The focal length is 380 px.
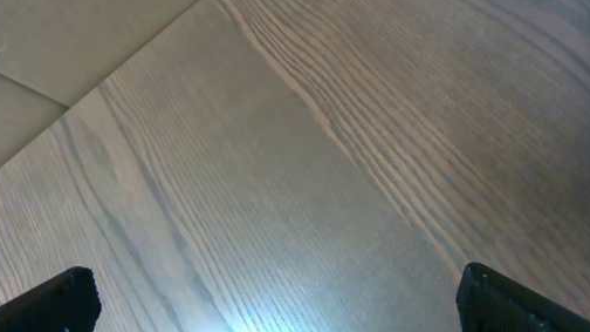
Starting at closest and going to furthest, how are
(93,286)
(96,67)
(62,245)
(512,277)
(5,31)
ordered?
(93,286) < (512,277) < (5,31) < (62,245) < (96,67)

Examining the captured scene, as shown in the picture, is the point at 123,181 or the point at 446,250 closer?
the point at 446,250

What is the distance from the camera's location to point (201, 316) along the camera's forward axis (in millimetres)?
373

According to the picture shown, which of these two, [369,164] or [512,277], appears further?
[369,164]

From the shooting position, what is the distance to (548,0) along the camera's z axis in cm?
37.0

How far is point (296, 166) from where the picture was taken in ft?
1.276

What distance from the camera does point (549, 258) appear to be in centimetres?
31.8

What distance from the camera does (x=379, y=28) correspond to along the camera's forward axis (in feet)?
1.331

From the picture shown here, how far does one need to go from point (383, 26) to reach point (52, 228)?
45.1 centimetres

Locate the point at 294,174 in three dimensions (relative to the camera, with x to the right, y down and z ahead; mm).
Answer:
(-1, 8, 387)

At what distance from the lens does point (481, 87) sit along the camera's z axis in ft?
1.197

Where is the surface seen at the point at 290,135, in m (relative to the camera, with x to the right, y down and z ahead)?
(-0.005, -0.032, 0.399)

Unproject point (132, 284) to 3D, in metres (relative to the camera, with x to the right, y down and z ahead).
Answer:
(-0.174, 0.127, 0.399)

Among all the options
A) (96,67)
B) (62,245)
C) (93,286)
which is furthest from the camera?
(96,67)

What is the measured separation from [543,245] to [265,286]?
239 millimetres

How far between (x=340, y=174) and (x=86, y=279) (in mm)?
303

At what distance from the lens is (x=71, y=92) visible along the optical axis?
473 mm

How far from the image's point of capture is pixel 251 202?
39.0 cm

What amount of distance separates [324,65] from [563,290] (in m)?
0.288

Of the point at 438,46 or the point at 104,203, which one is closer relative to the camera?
the point at 438,46

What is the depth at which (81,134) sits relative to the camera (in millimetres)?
470

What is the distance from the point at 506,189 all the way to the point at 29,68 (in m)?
0.512

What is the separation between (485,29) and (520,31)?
3.0cm
